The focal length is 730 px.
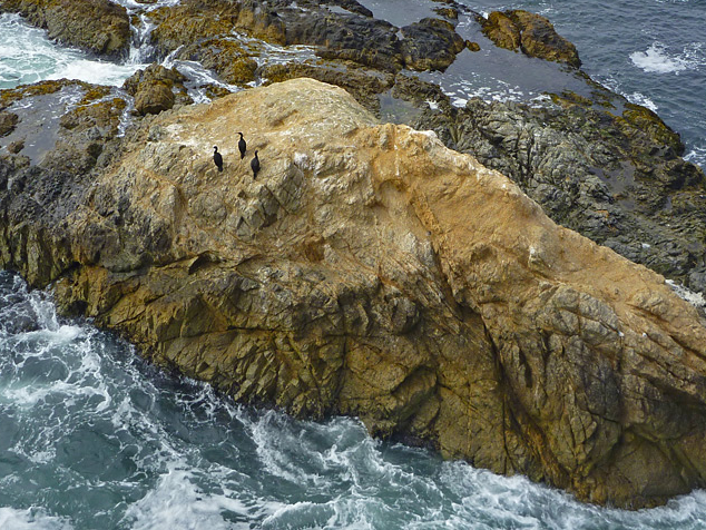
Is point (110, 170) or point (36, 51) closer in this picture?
point (110, 170)

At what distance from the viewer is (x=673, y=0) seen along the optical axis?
47.0 m

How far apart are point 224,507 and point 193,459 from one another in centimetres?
195

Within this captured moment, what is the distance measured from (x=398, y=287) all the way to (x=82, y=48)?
2550 centimetres

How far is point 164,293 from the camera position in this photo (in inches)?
961

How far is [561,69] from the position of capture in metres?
37.9

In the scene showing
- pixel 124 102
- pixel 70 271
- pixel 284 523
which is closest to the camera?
pixel 284 523

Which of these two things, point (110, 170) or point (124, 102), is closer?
point (110, 170)

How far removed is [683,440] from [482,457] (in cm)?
583

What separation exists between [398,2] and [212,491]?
30.9 metres

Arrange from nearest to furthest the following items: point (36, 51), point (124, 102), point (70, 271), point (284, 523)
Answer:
point (284, 523), point (70, 271), point (124, 102), point (36, 51)

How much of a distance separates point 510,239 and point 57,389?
15.3 m

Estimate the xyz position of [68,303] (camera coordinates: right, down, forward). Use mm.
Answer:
(-10079, 1316, 26072)

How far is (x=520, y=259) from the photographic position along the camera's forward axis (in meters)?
21.8

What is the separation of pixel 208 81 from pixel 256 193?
13399 mm

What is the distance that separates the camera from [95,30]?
125ft

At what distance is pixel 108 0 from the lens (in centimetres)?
4027

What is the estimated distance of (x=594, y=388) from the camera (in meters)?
21.2

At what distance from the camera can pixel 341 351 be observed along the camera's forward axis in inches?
917

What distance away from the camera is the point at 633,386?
21136 millimetres

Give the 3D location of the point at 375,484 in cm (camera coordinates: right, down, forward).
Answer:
(68, 640, 2198)

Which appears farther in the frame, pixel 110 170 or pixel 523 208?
pixel 110 170

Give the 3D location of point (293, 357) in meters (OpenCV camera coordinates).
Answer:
(-1.89, 2.92, 23.52)
